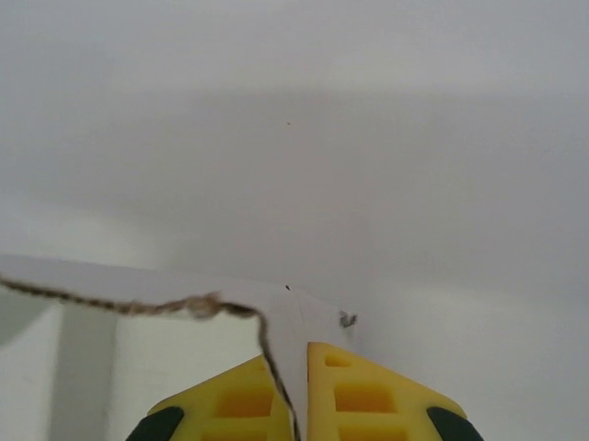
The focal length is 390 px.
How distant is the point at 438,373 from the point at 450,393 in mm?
11

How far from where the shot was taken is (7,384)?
0.864 feet

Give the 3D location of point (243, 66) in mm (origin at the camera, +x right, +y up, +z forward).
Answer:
(-43, 131, 331)

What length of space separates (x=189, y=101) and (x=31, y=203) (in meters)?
0.163

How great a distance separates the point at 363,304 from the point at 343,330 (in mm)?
19

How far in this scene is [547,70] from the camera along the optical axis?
0.256 metres

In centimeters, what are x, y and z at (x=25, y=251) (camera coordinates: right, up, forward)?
(-21.9, -2.5, 32.0)

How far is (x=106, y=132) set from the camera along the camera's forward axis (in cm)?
34.6

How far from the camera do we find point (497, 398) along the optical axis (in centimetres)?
19.7

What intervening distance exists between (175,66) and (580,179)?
326mm

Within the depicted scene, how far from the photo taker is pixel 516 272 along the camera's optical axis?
216 millimetres

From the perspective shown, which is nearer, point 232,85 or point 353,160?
point 353,160

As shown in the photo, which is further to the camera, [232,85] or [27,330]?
[232,85]

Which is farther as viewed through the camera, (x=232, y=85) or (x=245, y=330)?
(x=232, y=85)

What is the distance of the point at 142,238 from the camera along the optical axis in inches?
11.56

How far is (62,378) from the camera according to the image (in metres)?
0.256

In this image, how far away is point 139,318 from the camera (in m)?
0.267

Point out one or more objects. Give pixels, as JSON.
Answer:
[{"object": "thin cardboard wall", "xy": [179, 289]}]
